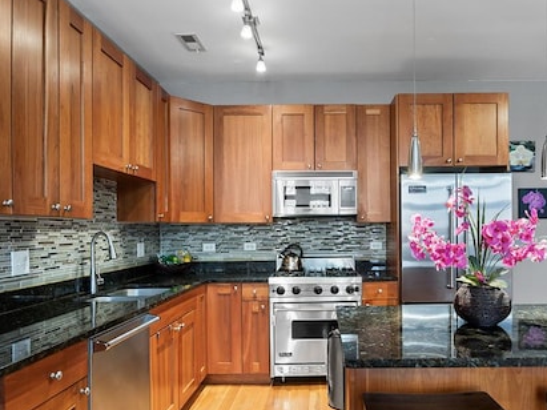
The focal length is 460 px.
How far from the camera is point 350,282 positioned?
3685 mm

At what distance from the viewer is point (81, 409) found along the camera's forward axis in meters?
1.83

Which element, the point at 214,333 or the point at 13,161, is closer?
the point at 13,161

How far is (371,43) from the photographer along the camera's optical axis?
3411 millimetres

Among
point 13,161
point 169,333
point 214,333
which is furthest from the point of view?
point 214,333

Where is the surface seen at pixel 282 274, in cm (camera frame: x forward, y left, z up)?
(388, -8, -59)

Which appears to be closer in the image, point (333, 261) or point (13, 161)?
point (13, 161)

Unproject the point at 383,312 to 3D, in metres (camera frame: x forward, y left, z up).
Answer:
(2.14, -0.53, -0.51)

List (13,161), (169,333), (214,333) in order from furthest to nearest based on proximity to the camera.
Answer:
(214,333) > (169,333) > (13,161)

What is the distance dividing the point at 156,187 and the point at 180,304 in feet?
3.33

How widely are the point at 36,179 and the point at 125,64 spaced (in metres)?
1.26

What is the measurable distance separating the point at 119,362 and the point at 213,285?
1.71 m

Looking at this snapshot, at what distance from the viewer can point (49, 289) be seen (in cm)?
270

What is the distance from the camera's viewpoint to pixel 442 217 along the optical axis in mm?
3589

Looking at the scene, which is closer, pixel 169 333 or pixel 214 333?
pixel 169 333

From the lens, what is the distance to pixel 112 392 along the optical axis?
208 centimetres

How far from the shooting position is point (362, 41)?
339 cm

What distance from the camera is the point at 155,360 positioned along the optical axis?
2.64 meters

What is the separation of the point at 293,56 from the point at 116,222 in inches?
74.7

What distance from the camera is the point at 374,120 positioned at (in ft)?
13.3

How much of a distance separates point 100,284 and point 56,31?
1.64m

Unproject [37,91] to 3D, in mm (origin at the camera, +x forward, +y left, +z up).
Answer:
(2139, 1010, 488)

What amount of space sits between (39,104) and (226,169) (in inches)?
82.7
